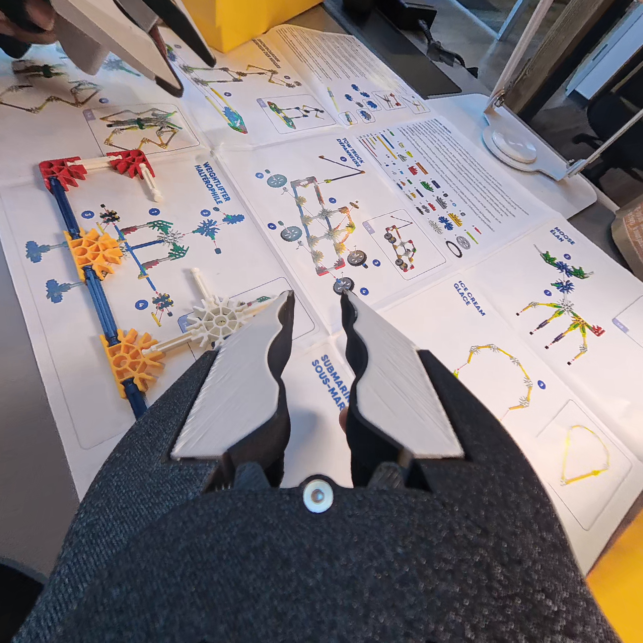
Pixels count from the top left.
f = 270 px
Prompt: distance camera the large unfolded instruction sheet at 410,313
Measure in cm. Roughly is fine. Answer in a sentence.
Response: The distance between the lens and the large unfolded instruction sheet at 410,313 is 20 cm.

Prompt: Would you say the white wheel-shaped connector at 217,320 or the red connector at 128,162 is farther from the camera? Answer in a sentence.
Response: Of the white wheel-shaped connector at 217,320 and the red connector at 128,162, the one farther from the camera is the red connector.

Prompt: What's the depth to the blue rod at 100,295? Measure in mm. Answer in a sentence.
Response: The blue rod at 100,295 has a depth from the camera of 154 mm.

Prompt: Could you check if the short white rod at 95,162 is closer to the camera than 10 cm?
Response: No

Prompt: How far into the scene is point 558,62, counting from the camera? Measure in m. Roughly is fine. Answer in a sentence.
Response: Point 558,62 has a depth from the camera of 1.68 m.

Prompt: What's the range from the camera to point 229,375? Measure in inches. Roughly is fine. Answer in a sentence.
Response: The distance from the camera to point 229,375 is 3 in.

